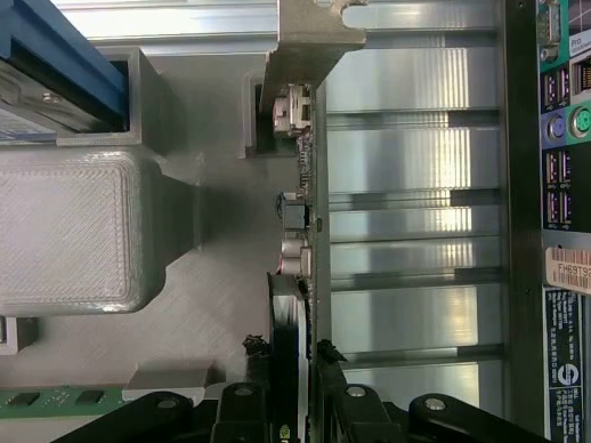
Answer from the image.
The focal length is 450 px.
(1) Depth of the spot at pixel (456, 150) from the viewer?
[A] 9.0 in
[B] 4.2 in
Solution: A
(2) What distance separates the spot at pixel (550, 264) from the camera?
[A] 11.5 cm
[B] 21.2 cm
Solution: B
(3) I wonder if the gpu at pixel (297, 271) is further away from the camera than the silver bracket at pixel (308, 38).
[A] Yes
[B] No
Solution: A
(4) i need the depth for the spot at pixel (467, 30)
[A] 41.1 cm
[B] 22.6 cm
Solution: B
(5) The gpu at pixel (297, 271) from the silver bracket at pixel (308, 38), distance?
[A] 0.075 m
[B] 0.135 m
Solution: A
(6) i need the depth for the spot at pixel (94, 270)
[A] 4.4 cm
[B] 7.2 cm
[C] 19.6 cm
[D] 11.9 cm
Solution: B
